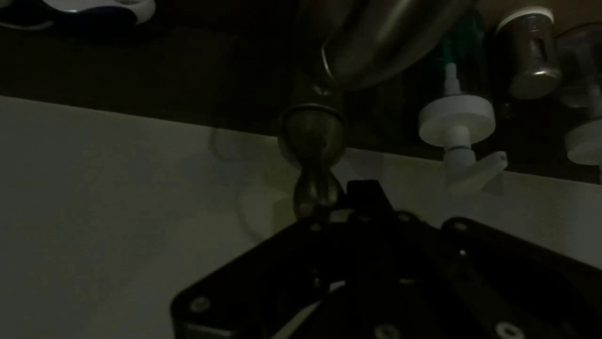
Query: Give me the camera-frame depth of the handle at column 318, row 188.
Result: Estimated at 16.5 centimetres.
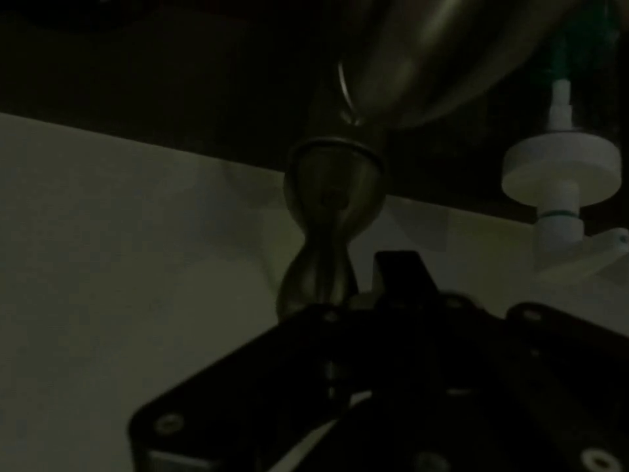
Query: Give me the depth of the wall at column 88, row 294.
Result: Estimated at 31.7 centimetres.
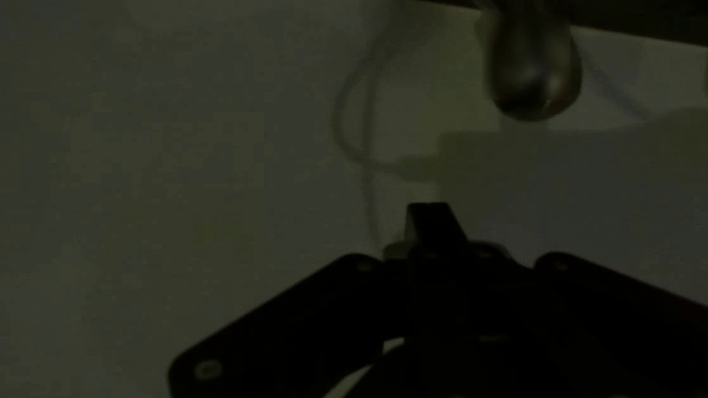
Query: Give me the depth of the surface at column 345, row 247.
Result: Estimated at 28.8 centimetres.
